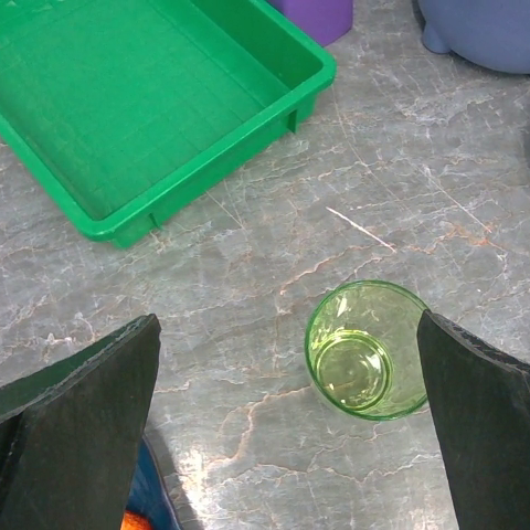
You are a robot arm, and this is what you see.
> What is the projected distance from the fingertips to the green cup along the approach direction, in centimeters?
11.3 cm
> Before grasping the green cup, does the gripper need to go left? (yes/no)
no
